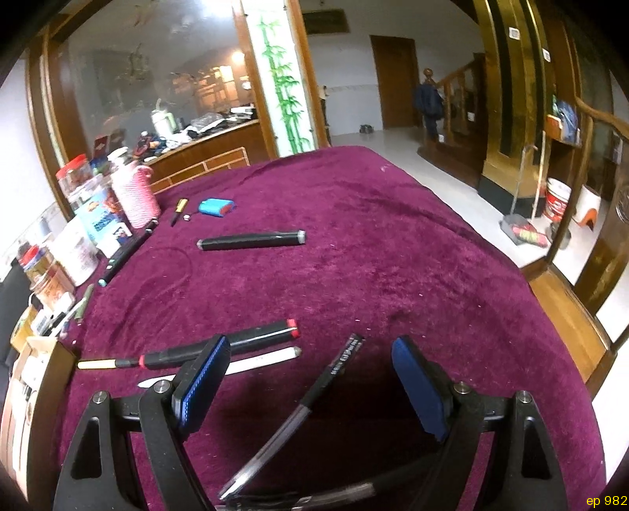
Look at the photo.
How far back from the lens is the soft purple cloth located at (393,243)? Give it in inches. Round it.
9 inches
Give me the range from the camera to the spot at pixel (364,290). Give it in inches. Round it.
8 inches
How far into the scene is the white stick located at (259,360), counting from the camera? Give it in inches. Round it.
6 inches
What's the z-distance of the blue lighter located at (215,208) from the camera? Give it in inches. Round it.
14 inches
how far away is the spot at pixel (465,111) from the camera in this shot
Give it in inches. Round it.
81 inches
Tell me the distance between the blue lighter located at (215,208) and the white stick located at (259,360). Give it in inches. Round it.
12 inches
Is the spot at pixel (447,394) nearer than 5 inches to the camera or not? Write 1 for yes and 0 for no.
1
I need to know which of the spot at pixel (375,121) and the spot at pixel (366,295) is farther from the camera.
the spot at pixel (375,121)
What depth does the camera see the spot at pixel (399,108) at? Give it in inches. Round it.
141 inches
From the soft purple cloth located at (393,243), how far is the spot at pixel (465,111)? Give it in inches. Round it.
129 inches
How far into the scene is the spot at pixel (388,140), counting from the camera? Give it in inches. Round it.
128 inches
